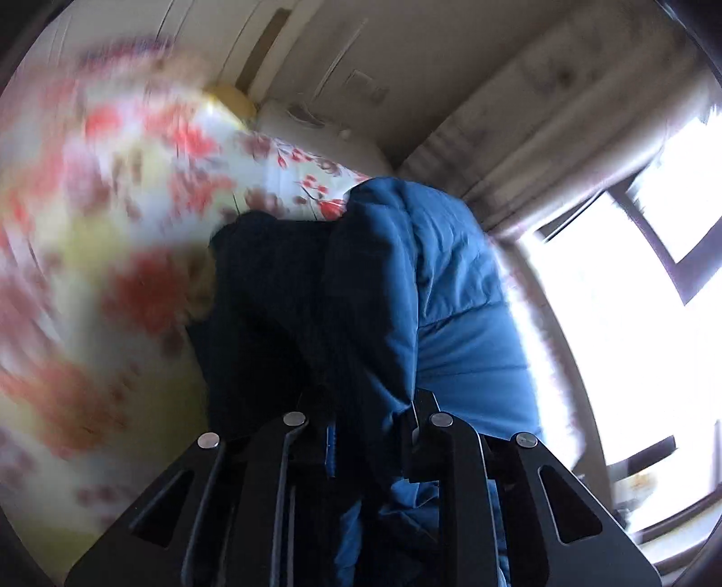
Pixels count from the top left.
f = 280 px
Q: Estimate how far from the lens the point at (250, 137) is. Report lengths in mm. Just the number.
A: 339
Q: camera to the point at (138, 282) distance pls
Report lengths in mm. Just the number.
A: 155
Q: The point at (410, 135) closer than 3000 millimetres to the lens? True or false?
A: True.
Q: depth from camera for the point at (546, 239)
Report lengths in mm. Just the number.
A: 1024
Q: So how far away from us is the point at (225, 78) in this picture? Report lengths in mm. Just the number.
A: 677
